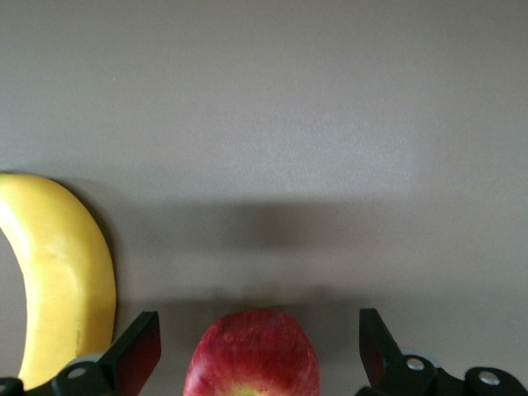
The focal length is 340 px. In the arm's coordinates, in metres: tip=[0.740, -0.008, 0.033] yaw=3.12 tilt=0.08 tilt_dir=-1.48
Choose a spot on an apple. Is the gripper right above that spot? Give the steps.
Apple: at (252, 357)
Spot straight below the gripper: (262, 312)
Gap right in the image ≈ -0.003 m
Gap up in the image ≈ -0.010 m
Image right, in the arm's axes = (cos(yaw), sin(yaw)) = (cos(3.12), sin(3.12)) = (-1.000, 0.022)
Image up, in the arm's axes = (-sin(yaw), cos(yaw)) = (-0.022, -1.000)
Move = gap right * image right + gap up * image up = -0.003 * (-1.000, 0.022) + (-0.010) * (-0.022, -1.000) = (0.003, 0.010) m
Target = tip + move = (0.740, -0.008) + (0.003, 0.010) = (0.743, 0.002) m
Length of the move = sqrt(0.003^2 + 0.010^2) = 0.010 m
Lined up (within 0.02 m)? 0.010 < 0.02, so yes
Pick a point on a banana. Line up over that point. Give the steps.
Banana: at (61, 273)
Spot straight below the gripper: (262, 312)
Gap right in the image ≈ -0.101 m
Gap up in the image ≈ 0.021 m
Image right, in the arm's axes = (cos(yaw), sin(yaw)) = (cos(3.12), sin(3.12)) = (-1.000, 0.022)
Image up, in the arm's axes = (-sin(yaw), cos(yaw)) = (-0.022, -1.000)
Move = gap right * image right + gap up * image up = -0.101 * (-1.000, 0.022) + 0.021 * (-0.022, -1.000) = (0.101, -0.023) m
Target = tip + move = (0.740, -0.008) + (0.101, -0.023) = (0.841, -0.031) m
Length of the move = sqrt(0.101^2 + (-0.023)^2) = 0.104 m
Lined up before the move (within 0.02 m)? 0.104 >= 0.02, so no
